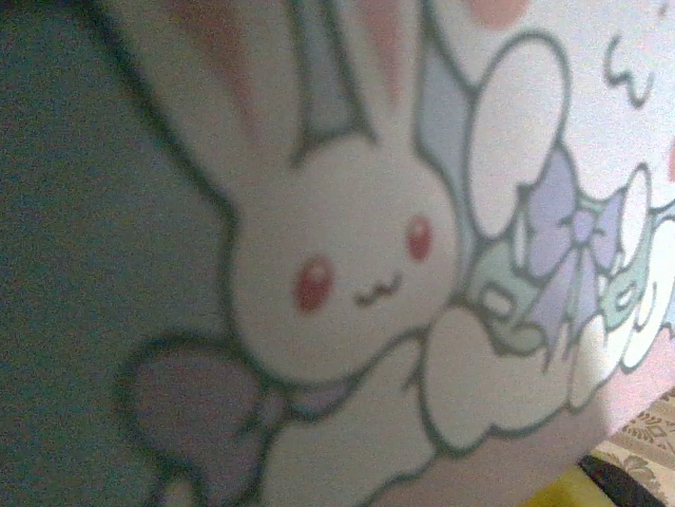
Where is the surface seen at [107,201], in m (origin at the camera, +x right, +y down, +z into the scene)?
(-0.011, -0.002, 0.018)

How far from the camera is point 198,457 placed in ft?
0.075

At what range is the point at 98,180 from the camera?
0.060 feet

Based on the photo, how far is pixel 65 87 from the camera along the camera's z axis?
0.017m

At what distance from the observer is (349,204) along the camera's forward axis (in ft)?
0.085

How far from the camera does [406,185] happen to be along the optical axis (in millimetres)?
28

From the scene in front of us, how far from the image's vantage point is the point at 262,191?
0.023 meters

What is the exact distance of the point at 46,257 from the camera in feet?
0.057

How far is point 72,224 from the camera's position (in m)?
0.018

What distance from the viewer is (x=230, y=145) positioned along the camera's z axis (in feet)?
0.069
